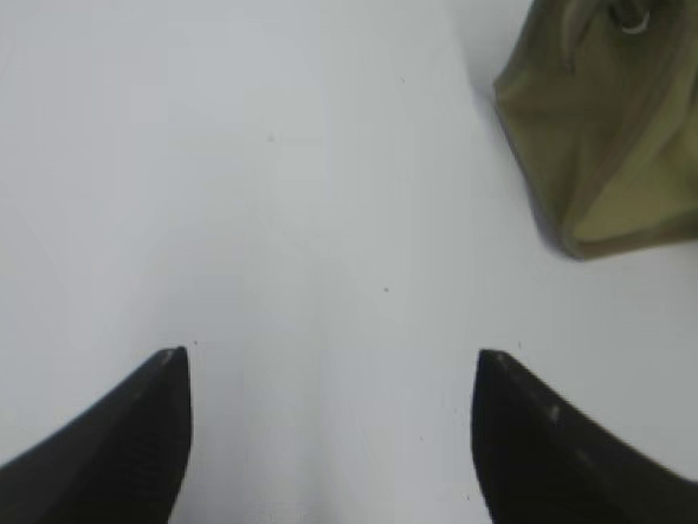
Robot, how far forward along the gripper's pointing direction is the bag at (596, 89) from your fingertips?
23.8 cm.
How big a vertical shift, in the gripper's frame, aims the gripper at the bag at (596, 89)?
Up: 3.1 cm.
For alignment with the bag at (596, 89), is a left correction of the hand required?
No.
